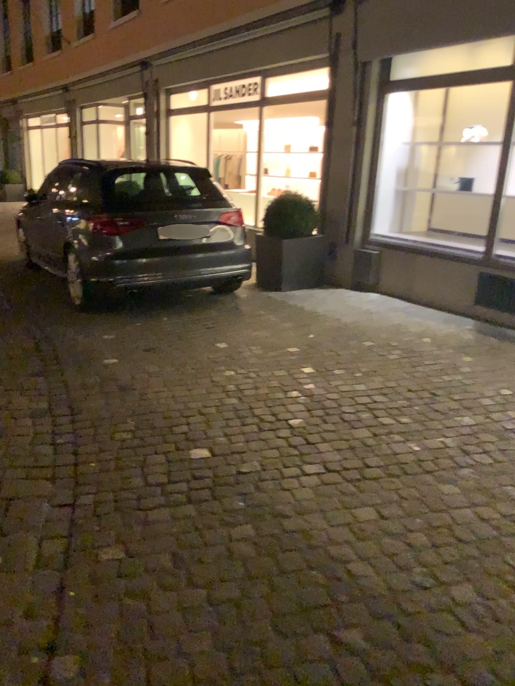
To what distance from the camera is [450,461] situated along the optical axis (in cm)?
269

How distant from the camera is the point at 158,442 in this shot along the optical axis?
2877 mm

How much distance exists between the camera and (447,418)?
3146mm

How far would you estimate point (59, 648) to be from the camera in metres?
1.65

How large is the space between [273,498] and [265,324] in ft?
8.64

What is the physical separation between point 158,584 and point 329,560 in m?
0.60

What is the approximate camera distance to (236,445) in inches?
112

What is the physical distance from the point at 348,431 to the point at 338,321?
210 centimetres

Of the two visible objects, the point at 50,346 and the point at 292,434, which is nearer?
the point at 292,434

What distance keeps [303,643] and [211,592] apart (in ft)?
1.15

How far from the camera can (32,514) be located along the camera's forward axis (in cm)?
227

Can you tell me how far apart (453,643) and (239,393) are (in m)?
2.01

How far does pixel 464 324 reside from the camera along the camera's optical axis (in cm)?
491

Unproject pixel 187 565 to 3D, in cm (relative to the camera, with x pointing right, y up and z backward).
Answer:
(-24, -81, -199)

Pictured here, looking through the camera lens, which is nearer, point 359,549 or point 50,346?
point 359,549

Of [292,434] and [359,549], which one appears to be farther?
[292,434]

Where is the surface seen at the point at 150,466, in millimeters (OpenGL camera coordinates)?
(-497, -613, -2648)

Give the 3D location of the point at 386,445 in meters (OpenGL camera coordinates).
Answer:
(0.65, -0.55, -2.85)

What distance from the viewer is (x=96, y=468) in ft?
8.58

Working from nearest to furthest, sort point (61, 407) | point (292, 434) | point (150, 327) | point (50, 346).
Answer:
point (292, 434) → point (61, 407) → point (50, 346) → point (150, 327)

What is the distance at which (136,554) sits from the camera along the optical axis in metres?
2.04

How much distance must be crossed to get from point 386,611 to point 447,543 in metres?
0.45

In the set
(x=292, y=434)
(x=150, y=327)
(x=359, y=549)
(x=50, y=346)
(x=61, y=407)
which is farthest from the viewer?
(x=150, y=327)
